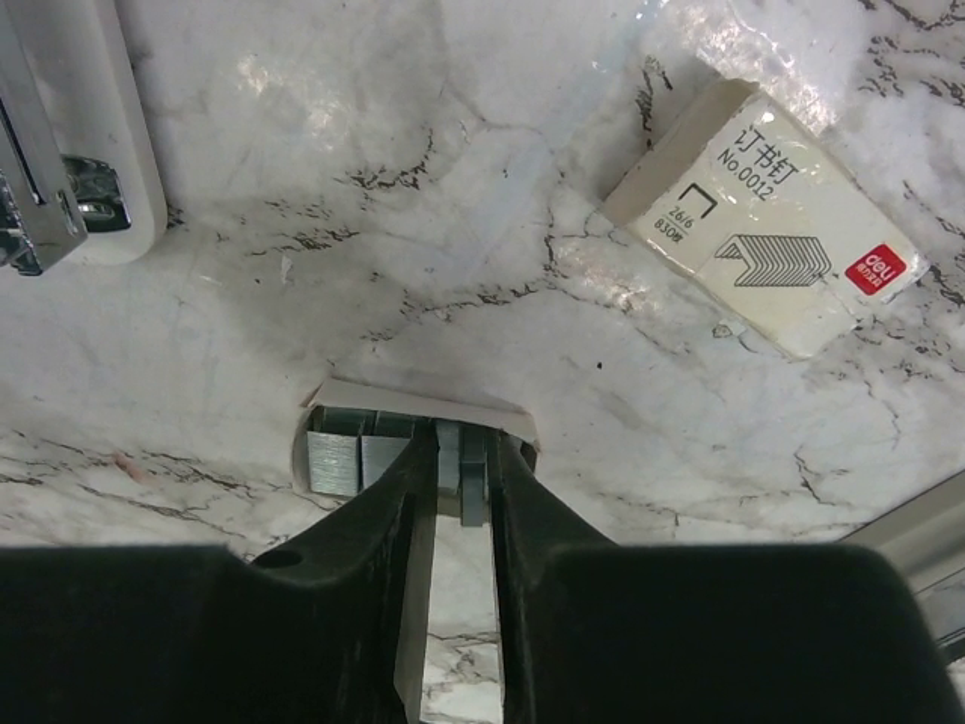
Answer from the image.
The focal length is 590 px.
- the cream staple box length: 55mm
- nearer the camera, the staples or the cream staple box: the cream staple box
